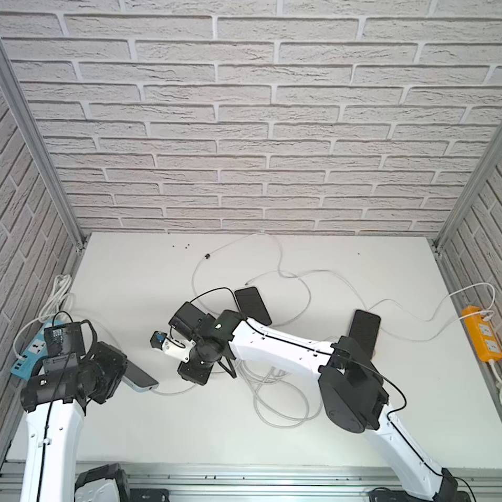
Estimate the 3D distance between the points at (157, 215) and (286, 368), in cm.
75.3
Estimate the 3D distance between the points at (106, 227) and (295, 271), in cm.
62.4
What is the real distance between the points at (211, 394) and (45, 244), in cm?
62.8
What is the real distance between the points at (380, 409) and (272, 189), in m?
0.706
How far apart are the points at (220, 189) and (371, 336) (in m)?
0.588
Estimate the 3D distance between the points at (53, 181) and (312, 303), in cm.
80.4
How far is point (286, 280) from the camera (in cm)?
112.5
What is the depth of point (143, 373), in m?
0.796
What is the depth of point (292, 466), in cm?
80.7
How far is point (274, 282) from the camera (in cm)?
112.0
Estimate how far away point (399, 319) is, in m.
1.045
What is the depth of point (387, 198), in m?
1.140
